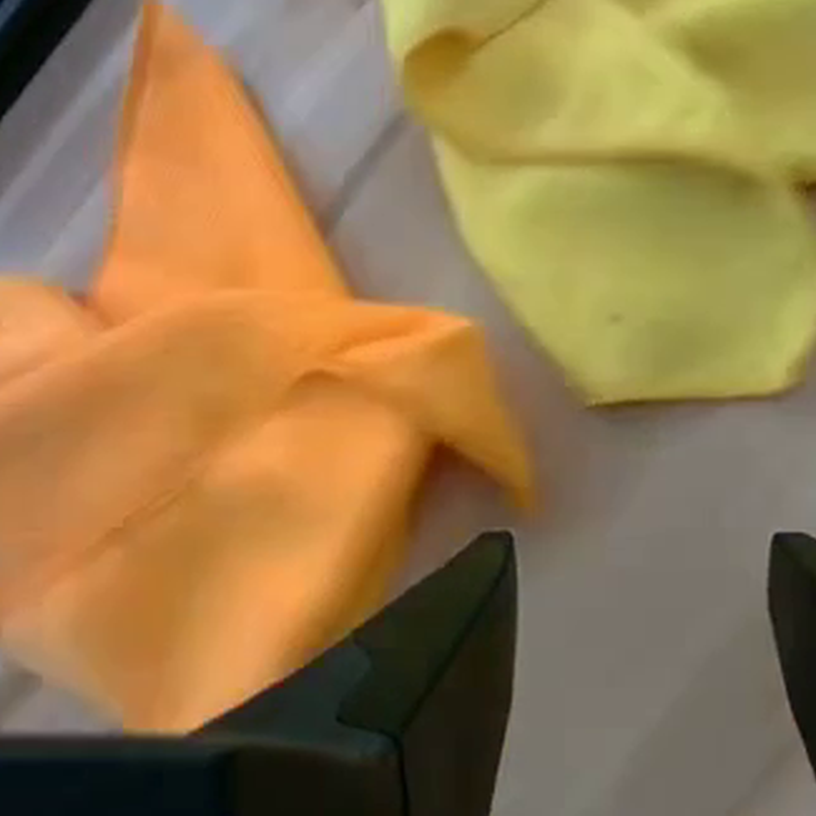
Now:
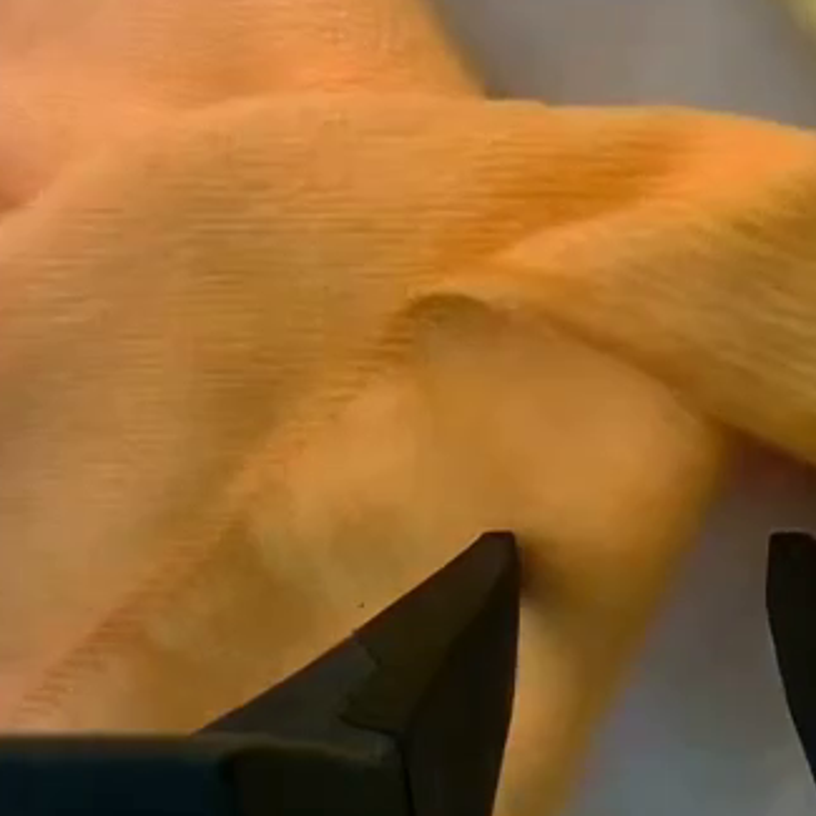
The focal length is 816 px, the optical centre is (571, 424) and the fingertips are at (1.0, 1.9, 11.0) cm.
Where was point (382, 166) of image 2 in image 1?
[294, 317]
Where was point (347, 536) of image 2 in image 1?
[250, 489]
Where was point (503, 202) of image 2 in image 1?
[348, 336]
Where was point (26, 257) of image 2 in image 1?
[116, 348]
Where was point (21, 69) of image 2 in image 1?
[130, 267]
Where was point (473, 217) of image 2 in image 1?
[334, 342]
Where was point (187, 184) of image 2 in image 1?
[207, 318]
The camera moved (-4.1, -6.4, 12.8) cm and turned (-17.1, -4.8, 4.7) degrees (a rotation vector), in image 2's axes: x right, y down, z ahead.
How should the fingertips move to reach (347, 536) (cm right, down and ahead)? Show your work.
Match in image 1: (250, 489)
Lens distortion: small
Without the rotation = (250, 489) rotated by (17.1, 4.8, -4.7) degrees = (319, 268)
Parallax in y = 268 - 536 = -268 px
Pixels from centre = 268 - 424 = -156 px
Depth = (focal length * move down - pixels from centre * move ahead) / parallax = (816 * (-6.4) - (-156) * 12.8) / (-268) = (-5222.4 - (-1996.8)) / (-268) = -3225.6 / (-268) = 12.0 cm
Right of the camera = (x - centre x) * depth / focal length = (347 - 571) * 12.0 / 816 = -3.3 cm
Down from the camera = (y - centre y) * depth / focal length = (536 - 424) * 12.0 / 816 = 1.6 cm
Offset = (right, down, depth) - fingertips = (-3.3, 1.6, 12.0) - (1.0, 1.9, 11.0) = (-4.3, -0.3, 1.0) cm
Between the fingers? maybe
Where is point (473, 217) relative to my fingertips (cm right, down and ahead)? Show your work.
Match in image 1: (334, 342)
Lens distortion: small
Without the rotation = (334, 342) rotated by (17.1, 4.8, -4.7) degrees = (376, 104)
Parallax in y = 104 - 217 = -113 px
Pixels from centre = 104 - 424 = -320 px
Depth = (focal length * move down - pixels from centre * move ahead) / parallax = (816 * (-6.4) - (-320) * 12.8) / (-113) = (-5222.4 - (-4096)) / (-113) = -1126.4 / (-113) = 10.0 cm
Right of the camera = (x - centre x) * depth / focal length = (473 - 571) * 10.0 / 816 = -1.2 cm
Down from the camera = (y - centre y) * depth / focal length = (217 - 424) * 10.0 / 816 = -2.5 cm
Offset = (right, down, depth) - fingertips = (-1.2, -2.5, 10.0) - (1.0, 1.9, 11.0) = (-2.2, -4.4, -1.0) cm
Between the fingers? no
